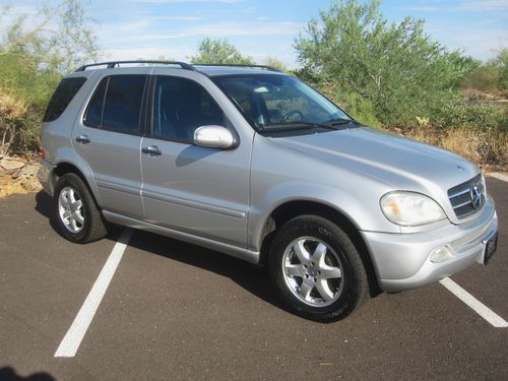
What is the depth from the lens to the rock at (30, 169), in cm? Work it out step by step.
Edges: (21, 169), (38, 169)
Physical span parallel to the image plane ~ 27.1 cm
Apparent span = 38 - 21 = 17 px
Focal length ~ 530 px
Distance = focal length * physical span / apparent span = 530 * 27.1 / 17 = 844.9 cm
